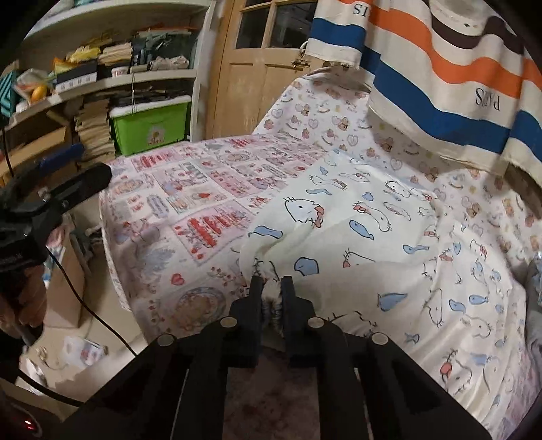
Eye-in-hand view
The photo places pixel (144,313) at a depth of 10.5 centimetres.
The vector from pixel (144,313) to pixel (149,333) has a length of 1.4 centimetres.
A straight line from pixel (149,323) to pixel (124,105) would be 105.1 centimetres long.
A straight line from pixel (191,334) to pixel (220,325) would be 4.8 centimetres long.
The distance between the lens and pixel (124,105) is 66.6 centimetres.
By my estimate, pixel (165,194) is 19.6 centimetres from the camera.
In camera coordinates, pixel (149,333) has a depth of 9.7 centimetres.
